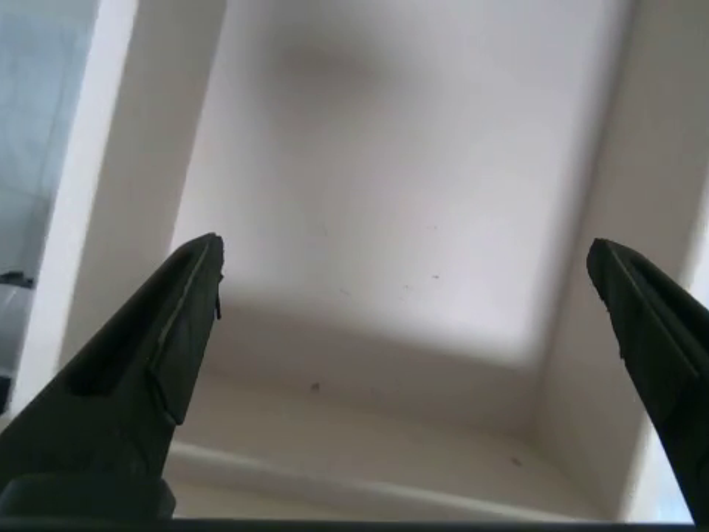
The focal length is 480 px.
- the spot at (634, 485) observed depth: 27.1 centimetres
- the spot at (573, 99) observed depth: 38.3 centimetres
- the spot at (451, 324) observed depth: 40.1 centimetres
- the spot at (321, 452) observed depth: 29.3 centimetres
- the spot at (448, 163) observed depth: 38.6 centimetres
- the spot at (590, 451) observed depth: 31.4 centimetres
